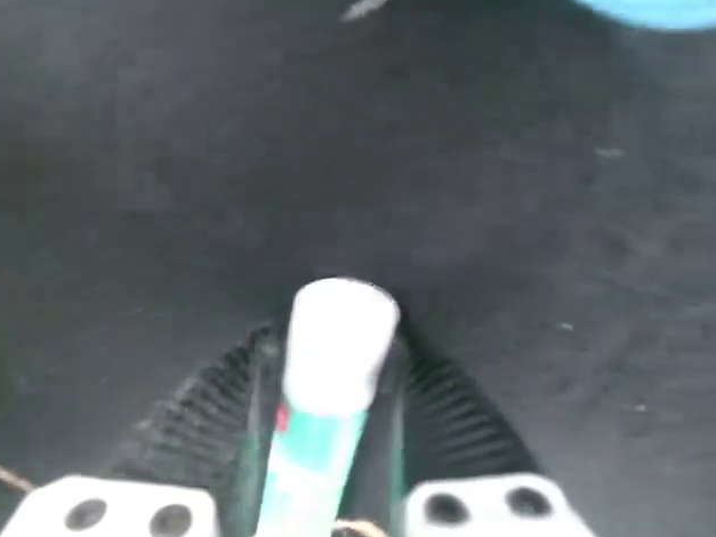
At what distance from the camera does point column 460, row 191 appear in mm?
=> ~105 millimeters
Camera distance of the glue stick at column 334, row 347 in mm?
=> ~112 millimeters
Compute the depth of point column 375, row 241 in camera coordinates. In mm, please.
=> ~111 millimeters
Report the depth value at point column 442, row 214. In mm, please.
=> ~107 millimeters
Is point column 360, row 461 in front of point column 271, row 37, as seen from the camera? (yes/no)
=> no
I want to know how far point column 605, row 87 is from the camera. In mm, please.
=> ~95 millimeters
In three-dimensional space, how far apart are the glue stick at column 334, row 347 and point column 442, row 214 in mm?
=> ~37 millimeters
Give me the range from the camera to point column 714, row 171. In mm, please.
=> ~102 millimeters
